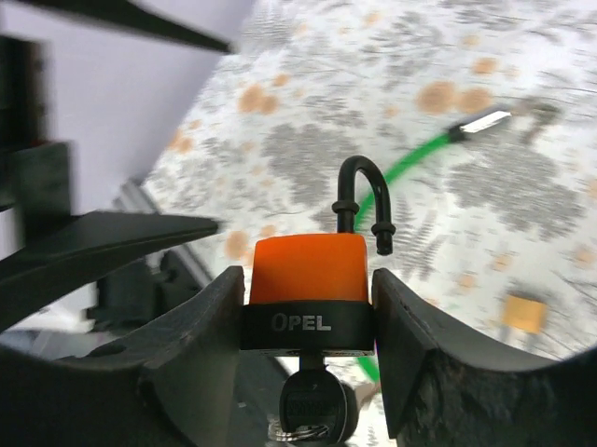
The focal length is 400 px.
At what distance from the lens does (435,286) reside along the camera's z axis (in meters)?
0.38

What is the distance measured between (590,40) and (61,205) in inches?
17.40

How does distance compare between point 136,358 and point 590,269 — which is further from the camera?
point 590,269

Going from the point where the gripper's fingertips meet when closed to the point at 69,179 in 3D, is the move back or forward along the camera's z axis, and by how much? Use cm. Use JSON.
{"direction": "forward", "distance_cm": 5.8}

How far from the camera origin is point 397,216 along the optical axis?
0.42 m

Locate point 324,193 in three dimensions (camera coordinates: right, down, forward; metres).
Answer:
(0.031, -0.036, 0.482)

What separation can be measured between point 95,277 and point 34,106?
3.32 inches

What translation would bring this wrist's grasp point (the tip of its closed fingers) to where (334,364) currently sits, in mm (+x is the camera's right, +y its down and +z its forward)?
(34, 128, 269)

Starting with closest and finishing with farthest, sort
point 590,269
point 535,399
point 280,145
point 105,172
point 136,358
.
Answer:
1. point 535,399
2. point 136,358
3. point 590,269
4. point 280,145
5. point 105,172

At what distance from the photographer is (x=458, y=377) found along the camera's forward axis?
65 millimetres

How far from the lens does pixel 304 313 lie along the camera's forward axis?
5.20 inches

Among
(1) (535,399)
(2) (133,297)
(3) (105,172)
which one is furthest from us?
(3) (105,172)

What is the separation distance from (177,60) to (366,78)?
1.144 ft

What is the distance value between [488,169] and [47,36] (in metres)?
0.58

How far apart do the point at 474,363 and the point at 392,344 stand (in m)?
0.06

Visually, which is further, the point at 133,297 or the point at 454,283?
the point at 133,297

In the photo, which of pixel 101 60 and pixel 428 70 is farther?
pixel 101 60

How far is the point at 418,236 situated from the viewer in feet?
1.32

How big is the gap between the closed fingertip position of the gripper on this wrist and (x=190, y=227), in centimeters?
8.7

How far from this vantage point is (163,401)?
7.1 cm

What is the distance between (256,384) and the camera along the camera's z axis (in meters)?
0.47

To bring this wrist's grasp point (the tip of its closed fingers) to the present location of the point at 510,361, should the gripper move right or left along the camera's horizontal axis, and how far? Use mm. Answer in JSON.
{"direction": "right", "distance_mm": 31}

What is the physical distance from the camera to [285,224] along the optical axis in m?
0.50

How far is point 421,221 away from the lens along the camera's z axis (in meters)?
0.40

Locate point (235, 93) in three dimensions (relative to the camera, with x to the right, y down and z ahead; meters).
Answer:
(-0.096, -0.199, 0.623)

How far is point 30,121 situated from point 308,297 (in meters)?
0.15

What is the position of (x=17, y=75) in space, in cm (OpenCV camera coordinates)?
(-12.4, -6.5, 18.1)
